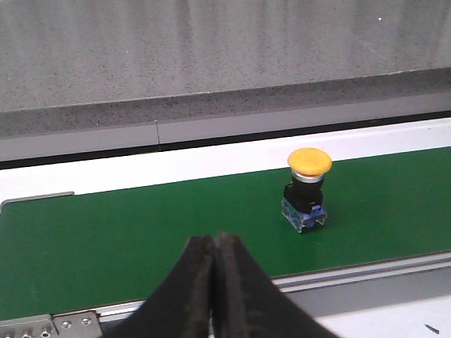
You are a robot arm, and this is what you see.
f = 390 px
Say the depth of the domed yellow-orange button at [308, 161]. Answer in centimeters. 33.4 centimeters
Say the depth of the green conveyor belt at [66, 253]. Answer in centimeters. 36.7 centimeters
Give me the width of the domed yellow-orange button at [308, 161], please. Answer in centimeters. 3.6 centimeters
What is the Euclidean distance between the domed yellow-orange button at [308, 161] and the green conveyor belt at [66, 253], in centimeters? 23.8 centimeters
